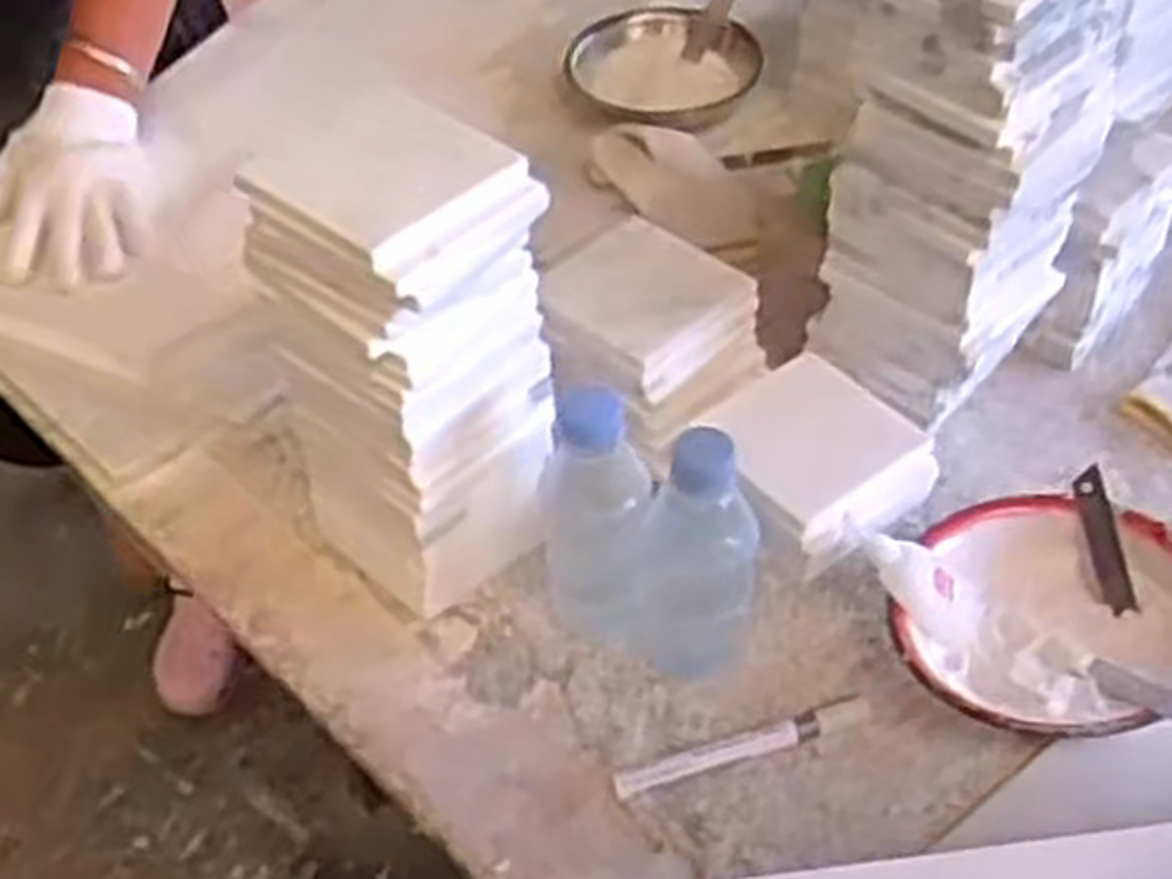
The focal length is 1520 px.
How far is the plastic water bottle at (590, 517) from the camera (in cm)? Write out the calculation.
Opposite edges: (608, 389), (580, 637)
Real span ≈ 13.6 cm
Apparent span = √((608 − 580)² + (637 − 389)²) = 250 px
Distance from the camera = focal length × real span ÷ apparent span = 1520 × 13.6 ÷ 250 = 82.7 cm
